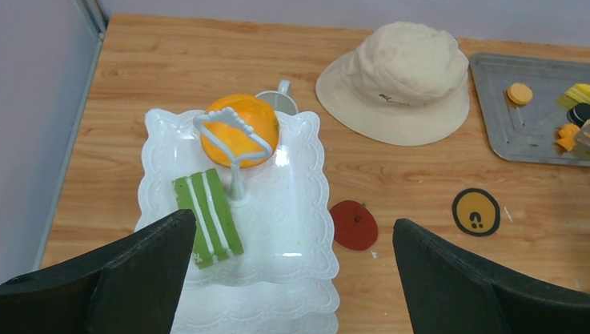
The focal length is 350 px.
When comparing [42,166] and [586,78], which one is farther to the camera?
[586,78]

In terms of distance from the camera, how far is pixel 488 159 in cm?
62.6

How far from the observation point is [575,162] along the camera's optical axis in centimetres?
63.7

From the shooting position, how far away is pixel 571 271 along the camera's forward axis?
54.5 cm

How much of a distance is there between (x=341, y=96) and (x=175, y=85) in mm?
301

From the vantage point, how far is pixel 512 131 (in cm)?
65.9

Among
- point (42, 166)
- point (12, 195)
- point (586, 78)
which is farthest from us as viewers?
point (586, 78)

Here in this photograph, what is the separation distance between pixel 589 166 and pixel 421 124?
12.96 inches

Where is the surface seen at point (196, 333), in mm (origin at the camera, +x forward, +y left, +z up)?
(437, 128, -216)

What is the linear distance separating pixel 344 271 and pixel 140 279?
1.465 ft

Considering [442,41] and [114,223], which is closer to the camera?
[114,223]

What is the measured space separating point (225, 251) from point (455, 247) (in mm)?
162

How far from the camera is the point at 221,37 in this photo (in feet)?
2.27

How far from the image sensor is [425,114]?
0.63 meters

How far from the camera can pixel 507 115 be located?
0.68m

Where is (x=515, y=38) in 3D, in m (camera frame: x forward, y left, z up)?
(0.765, -0.488, 0.284)

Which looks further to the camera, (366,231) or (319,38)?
(319,38)

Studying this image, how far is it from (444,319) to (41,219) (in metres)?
0.61

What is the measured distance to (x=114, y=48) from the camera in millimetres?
654

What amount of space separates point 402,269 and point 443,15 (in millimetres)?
725

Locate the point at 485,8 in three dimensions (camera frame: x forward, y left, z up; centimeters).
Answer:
(69.6, -38.2, 31.7)

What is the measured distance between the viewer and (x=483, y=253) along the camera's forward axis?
544mm

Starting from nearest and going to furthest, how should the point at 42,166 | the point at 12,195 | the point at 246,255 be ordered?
the point at 246,255 → the point at 12,195 → the point at 42,166
